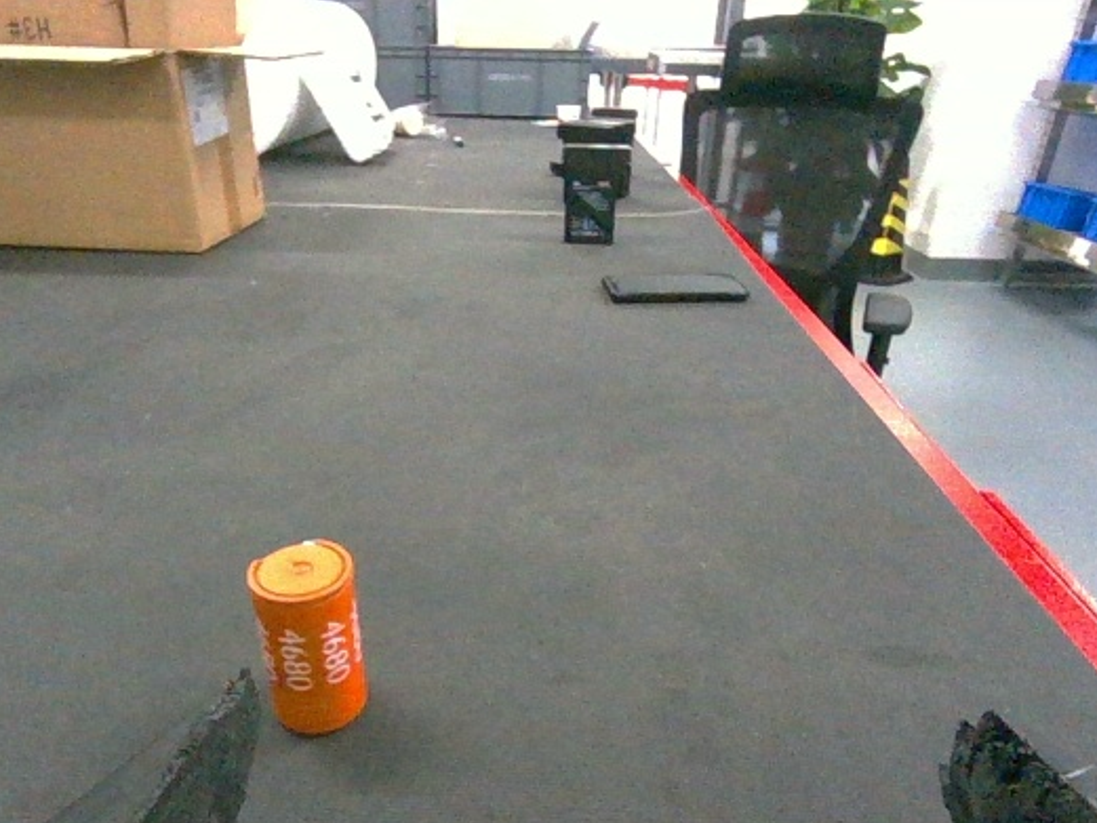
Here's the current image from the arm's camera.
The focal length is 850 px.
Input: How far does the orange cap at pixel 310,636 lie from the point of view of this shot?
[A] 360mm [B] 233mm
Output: [A]
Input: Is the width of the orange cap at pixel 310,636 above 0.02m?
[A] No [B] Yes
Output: [B]
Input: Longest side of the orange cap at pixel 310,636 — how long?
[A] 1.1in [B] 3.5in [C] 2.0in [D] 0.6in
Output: [B]
